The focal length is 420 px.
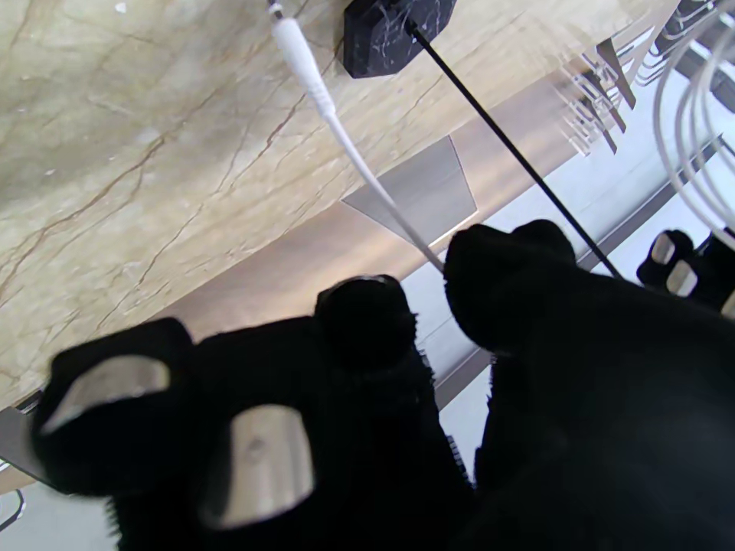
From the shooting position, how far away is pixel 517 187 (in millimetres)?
680

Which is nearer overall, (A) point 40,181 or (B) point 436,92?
(A) point 40,181

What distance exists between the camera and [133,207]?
286 mm

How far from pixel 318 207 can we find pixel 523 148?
0.409 metres

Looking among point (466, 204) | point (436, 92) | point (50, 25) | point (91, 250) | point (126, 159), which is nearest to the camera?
point (50, 25)

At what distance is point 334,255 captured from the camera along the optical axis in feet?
1.911

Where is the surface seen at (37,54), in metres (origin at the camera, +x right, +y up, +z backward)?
(-0.124, 0.083, -0.166)

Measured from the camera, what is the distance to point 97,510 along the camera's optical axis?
1.542 feet

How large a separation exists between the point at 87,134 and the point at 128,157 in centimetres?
3.1

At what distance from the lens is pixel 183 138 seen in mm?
258

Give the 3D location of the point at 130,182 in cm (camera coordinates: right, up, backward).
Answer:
(-14.2, 5.6, -26.3)

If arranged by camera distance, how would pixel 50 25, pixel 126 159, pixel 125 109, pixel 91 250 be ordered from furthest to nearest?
1. pixel 91 250
2. pixel 126 159
3. pixel 125 109
4. pixel 50 25

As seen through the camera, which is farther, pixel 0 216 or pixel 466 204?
pixel 466 204

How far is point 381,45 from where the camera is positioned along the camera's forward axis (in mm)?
271

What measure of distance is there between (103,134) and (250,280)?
335mm

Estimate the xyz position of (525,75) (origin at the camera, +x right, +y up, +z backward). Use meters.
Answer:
(0.231, 0.291, -0.590)

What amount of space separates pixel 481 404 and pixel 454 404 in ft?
0.137

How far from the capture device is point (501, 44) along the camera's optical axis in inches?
16.99

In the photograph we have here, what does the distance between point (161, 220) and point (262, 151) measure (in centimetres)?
9.1

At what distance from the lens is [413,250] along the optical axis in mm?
614

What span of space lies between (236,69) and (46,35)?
0.090 metres

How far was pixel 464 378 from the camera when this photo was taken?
59.3cm

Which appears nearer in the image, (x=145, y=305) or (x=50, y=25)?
(x=50, y=25)
